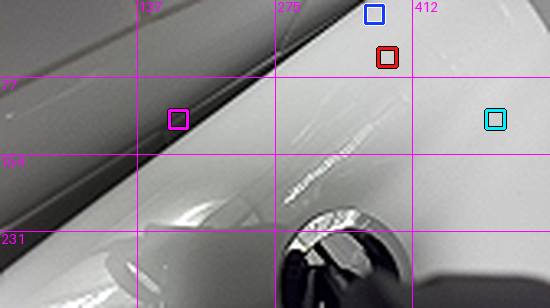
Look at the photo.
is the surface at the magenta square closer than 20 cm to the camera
yes
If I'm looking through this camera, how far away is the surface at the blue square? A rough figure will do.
18 cm
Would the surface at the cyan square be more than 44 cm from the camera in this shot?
no
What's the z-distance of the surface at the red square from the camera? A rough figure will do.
18 cm
